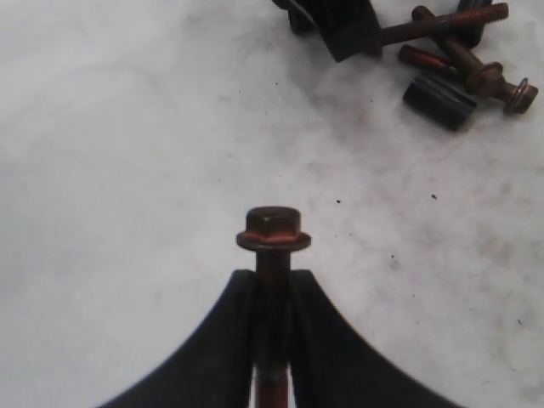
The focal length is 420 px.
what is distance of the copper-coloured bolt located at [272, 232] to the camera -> roughly 4.3 inches
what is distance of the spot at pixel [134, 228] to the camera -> roughly 8.6 inches
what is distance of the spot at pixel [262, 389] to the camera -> roughly 4.6 inches
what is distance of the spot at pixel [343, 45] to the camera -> roughly 7.1 inches
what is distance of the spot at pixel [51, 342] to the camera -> roughly 8.0 inches
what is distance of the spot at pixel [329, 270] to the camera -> roughly 8.1 inches
